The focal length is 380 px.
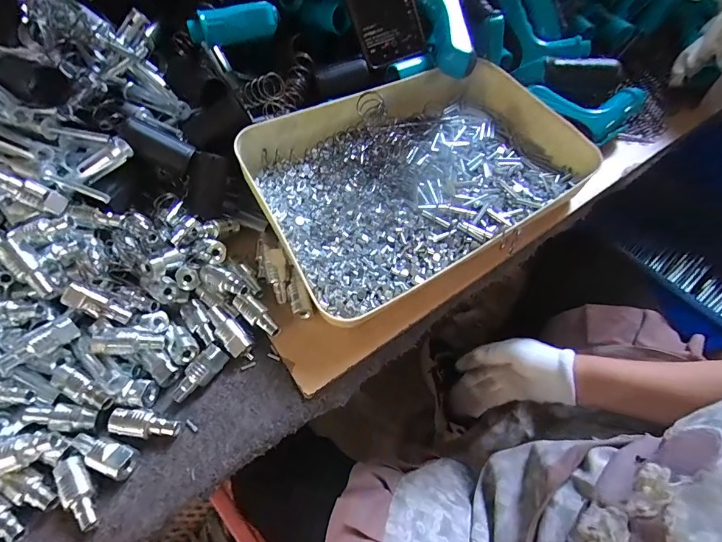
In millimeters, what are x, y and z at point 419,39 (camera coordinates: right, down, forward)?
(67, -263, 428)

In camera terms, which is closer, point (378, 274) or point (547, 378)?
point (378, 274)

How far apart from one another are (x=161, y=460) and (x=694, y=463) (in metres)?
0.359

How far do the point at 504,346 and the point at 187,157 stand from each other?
42.8 centimetres

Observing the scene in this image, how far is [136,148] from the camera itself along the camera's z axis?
13.74 inches

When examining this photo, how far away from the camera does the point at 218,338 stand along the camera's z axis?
33.2 cm

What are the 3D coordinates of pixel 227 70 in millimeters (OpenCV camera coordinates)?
(-148, -223, 418)

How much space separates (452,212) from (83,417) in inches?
13.91

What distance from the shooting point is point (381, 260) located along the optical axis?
0.331 m

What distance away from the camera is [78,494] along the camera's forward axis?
271 mm

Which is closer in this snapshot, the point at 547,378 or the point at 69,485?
the point at 69,485

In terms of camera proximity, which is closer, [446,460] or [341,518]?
[341,518]

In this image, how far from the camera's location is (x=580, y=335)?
495 millimetres

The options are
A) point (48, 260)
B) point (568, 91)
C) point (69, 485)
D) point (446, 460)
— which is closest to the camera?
point (69, 485)

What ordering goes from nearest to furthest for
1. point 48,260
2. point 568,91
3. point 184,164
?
1. point 48,260
2. point 184,164
3. point 568,91

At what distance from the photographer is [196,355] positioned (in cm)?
32.7

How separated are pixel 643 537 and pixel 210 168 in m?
0.429

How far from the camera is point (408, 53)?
1.381ft

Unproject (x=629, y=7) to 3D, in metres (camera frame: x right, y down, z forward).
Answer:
(0.390, -0.383, 0.546)

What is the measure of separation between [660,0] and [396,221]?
55.5cm

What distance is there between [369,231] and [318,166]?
107 millimetres

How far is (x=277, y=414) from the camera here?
30.9cm

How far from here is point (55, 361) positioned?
12.32 inches
